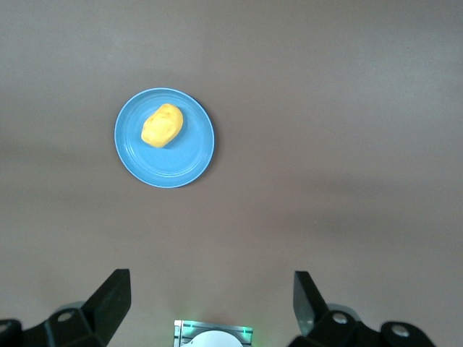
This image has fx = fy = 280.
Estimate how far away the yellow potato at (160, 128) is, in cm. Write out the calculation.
Physical size ≈ 8.8 cm
Edge pixels: (146, 142), (179, 110)
Size in the image = √((179 - 146)² + (142 - 110)²) = 46 px
Distance = focal length · physical size / size in the image = 280 · 8.8 / 46 = 53.6 cm
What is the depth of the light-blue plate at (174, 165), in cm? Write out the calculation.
Physical size ≈ 20.2 cm
Edge pixels: (164, 87), (164, 187)
Size in the image = 187 - 87 = 100 px
Distance = focal length · physical size / size in the image = 280 · 20.2 / 100 = 56.6 cm
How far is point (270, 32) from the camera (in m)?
0.528
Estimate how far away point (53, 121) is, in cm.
57.5
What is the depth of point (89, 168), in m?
0.599
